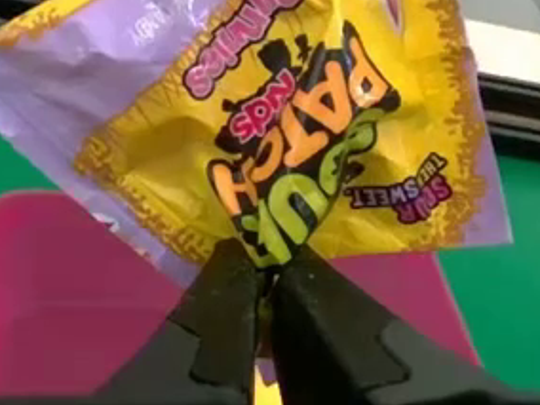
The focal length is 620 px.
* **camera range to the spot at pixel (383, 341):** 7.4cm
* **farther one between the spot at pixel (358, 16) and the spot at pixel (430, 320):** the spot at pixel (430, 320)
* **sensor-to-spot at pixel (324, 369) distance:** 7.1cm
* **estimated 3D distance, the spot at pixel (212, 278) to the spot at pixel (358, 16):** 5.1cm
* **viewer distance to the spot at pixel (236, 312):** 7.9cm
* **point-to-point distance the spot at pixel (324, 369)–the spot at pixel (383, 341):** 0.8cm
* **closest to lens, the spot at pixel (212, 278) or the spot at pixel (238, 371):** the spot at pixel (238, 371)
